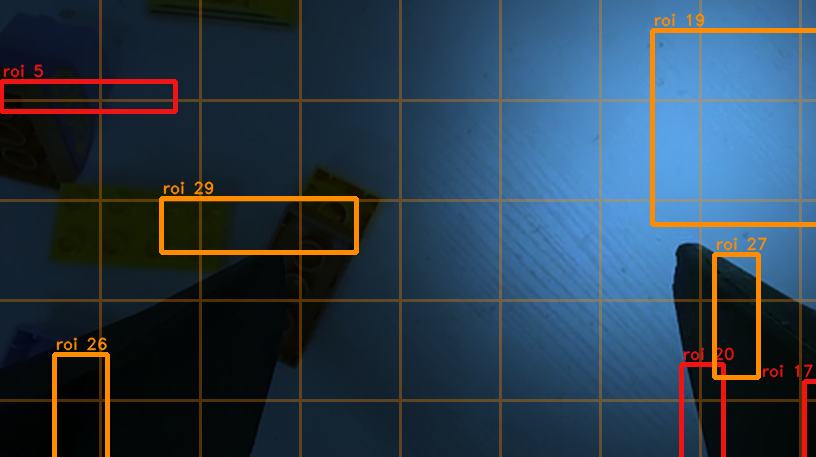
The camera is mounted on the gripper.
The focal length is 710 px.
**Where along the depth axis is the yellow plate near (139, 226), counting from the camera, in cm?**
27.8 cm.

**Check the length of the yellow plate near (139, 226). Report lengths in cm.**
6.6 cm.

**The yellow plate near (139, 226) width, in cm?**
3.2 cm.

